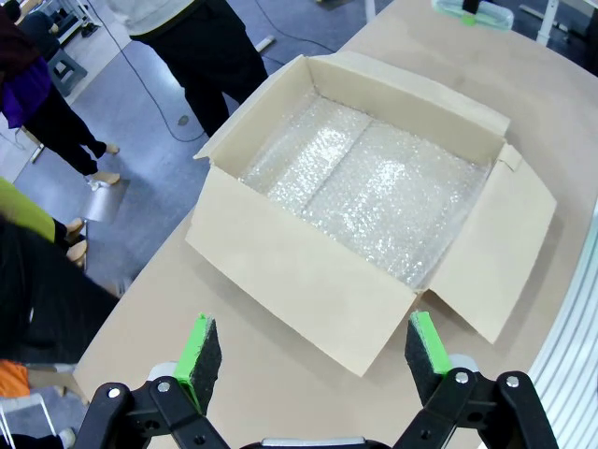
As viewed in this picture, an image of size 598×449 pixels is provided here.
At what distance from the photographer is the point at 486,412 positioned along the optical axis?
8.3 cm

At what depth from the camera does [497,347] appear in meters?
0.394

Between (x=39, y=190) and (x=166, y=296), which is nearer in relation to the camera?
(x=166, y=296)

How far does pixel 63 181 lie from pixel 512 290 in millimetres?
2585

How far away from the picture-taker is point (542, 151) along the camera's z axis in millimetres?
487

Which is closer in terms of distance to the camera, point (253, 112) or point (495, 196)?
point (495, 196)

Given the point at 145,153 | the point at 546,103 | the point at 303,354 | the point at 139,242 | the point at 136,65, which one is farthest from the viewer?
the point at 136,65

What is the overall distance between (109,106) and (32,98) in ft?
3.832

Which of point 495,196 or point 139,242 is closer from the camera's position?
point 495,196

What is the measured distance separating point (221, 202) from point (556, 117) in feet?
2.120

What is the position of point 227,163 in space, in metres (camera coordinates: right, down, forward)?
(-0.118, -0.110, 0.546)

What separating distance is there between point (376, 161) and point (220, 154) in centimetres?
25.4

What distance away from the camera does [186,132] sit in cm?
187.8

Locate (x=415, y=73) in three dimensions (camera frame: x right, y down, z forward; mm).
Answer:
(225, -301, 581)

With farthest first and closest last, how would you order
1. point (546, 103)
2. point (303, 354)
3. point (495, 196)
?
point (546, 103) > point (303, 354) > point (495, 196)

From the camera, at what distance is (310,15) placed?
2.121 m

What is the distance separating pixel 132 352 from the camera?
50.0 centimetres

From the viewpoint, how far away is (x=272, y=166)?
57.6 centimetres

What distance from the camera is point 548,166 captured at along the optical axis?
1.554 ft

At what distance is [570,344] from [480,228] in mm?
386

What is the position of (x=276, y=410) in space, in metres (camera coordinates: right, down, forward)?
(-0.031, 0.251, 0.426)

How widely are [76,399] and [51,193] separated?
1448mm

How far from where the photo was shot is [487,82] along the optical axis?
0.563m
